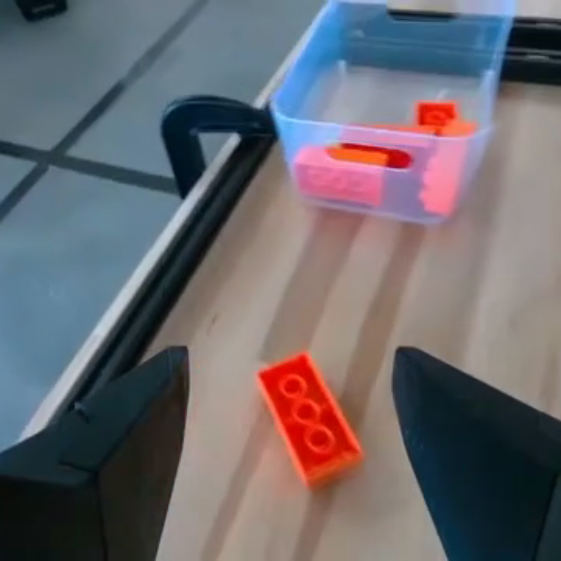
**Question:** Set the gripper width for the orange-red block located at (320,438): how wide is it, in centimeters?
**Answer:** 3.3

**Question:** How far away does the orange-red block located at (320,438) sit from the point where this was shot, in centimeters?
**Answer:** 26.2

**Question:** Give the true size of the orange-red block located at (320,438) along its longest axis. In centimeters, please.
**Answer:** 6.6

